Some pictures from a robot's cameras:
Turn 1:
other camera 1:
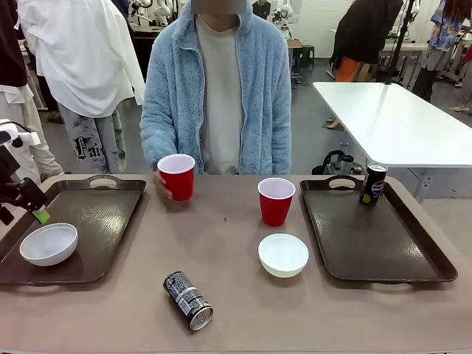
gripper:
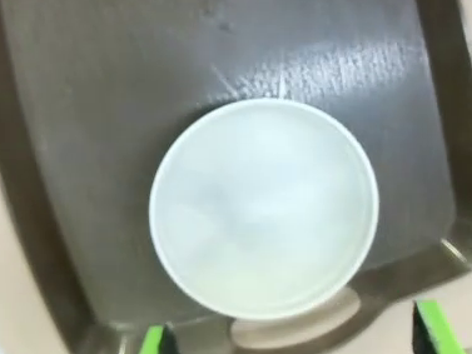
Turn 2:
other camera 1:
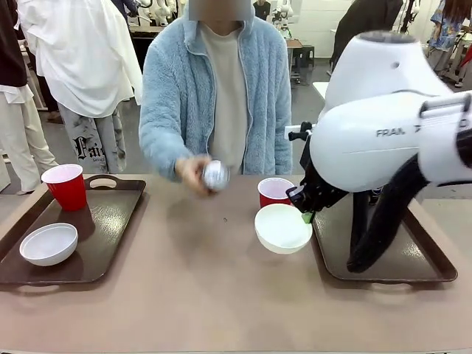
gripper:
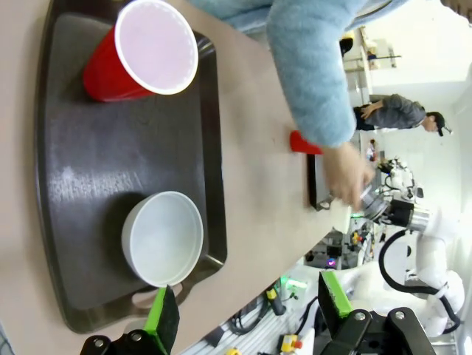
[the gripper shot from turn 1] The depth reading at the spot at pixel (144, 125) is 25.8 centimeters.
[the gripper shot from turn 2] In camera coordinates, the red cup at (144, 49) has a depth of 25.5 centimeters.
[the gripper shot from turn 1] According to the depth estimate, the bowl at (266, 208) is 26.5 centimeters from the camera.
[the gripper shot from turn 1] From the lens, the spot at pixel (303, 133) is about 24.0 centimeters away.
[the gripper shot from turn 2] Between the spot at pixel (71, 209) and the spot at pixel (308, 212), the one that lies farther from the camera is the spot at pixel (308, 212).
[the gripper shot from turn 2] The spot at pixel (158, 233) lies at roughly 34.0 centimeters from the camera.
